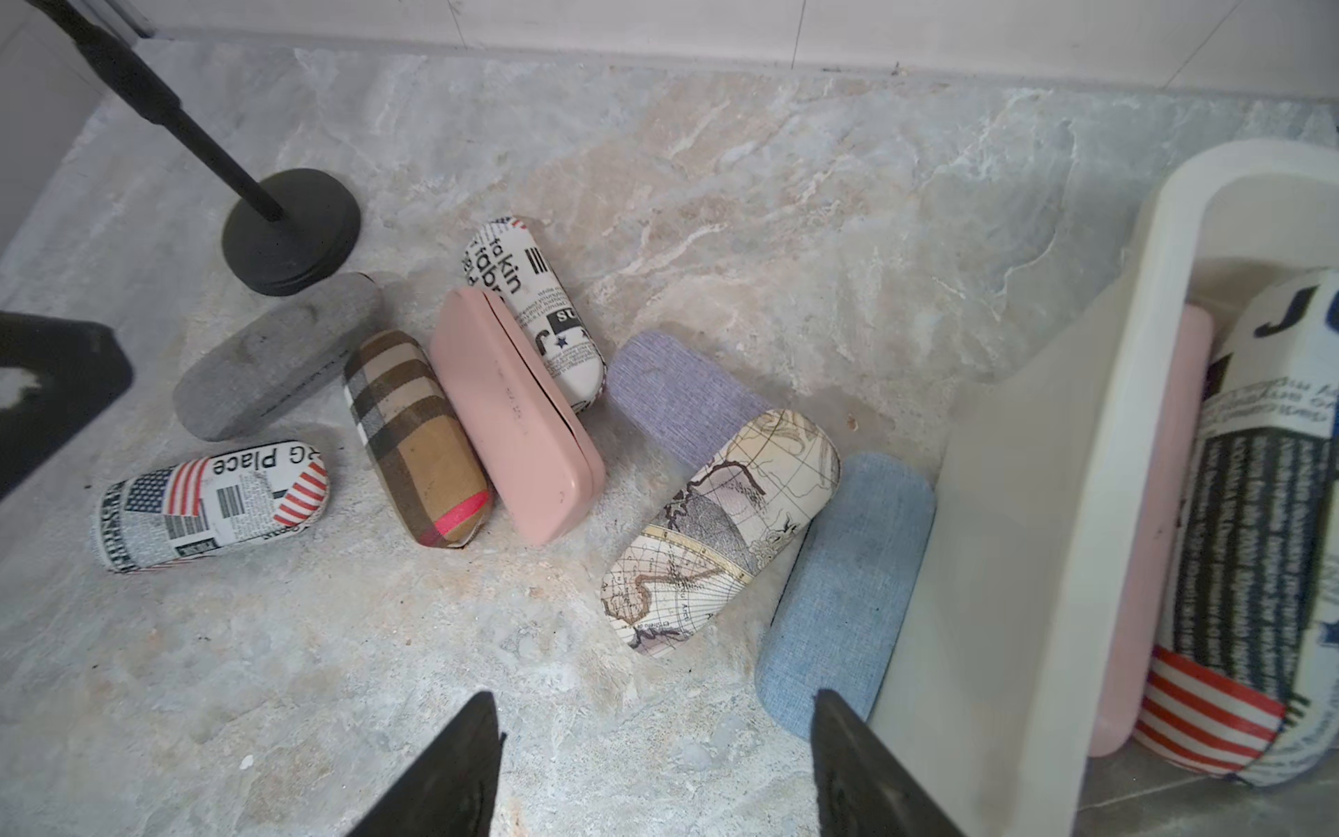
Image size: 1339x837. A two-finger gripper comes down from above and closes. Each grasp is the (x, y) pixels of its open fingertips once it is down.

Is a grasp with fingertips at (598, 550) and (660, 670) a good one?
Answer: No

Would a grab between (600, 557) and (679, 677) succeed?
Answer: No

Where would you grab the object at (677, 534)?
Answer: [[667, 483], [763, 596]]

